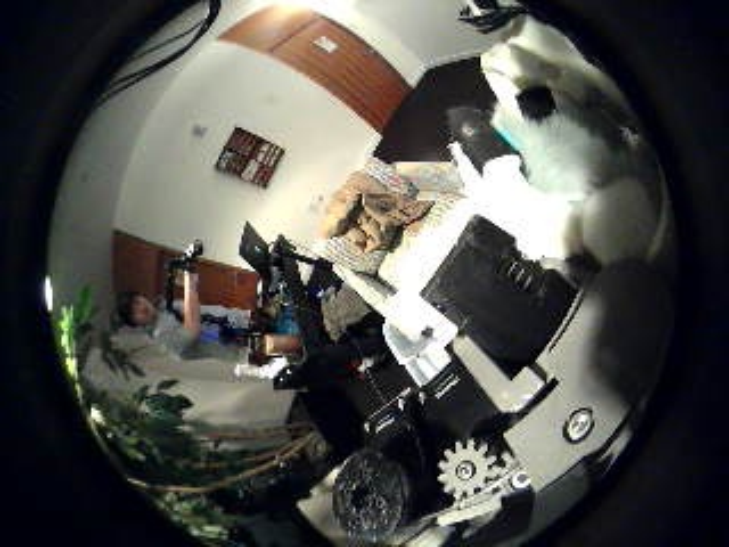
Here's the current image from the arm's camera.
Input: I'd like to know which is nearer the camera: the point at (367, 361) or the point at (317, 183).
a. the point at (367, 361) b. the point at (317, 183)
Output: a
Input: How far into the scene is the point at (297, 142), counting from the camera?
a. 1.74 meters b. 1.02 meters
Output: a
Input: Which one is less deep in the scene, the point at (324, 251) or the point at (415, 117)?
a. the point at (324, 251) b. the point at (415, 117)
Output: a
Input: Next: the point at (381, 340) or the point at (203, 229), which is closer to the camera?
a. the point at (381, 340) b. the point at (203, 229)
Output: a
